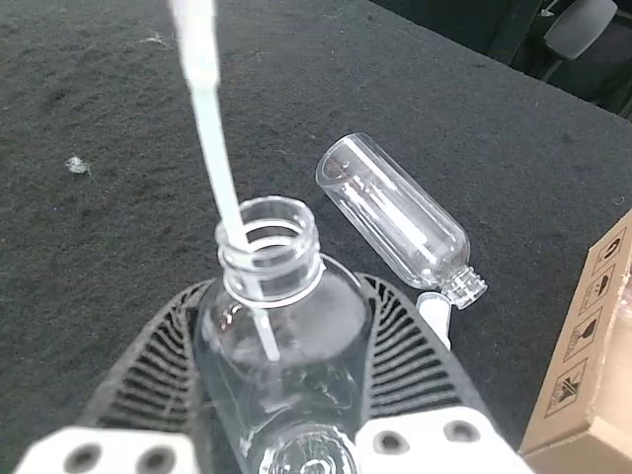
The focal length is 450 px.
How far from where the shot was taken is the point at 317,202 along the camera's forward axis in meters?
0.278

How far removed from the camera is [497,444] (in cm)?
7.5

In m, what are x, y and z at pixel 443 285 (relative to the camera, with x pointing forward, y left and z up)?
(0.230, -0.068, -0.027)

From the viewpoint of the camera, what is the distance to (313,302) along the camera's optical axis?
105 millimetres

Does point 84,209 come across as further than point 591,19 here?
No

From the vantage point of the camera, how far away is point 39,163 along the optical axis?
0.273 m

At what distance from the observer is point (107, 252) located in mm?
238

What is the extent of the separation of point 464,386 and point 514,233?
0.218 metres

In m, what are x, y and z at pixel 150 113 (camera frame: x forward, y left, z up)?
(0.316, 0.112, 0.084)

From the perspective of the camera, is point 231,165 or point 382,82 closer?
point 231,165

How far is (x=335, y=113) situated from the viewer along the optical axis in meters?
0.340

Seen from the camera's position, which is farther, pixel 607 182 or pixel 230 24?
pixel 230 24

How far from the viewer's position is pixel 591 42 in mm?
855

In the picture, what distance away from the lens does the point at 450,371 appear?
0.093 meters

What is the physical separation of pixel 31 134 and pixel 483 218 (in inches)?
11.54

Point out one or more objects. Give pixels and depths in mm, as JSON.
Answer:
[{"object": "upright bottle", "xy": [281, 327], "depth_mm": 103}, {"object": "dip tube", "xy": [209, 129], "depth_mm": 81}]

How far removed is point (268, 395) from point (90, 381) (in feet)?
0.418

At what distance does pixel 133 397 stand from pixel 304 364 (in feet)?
0.122
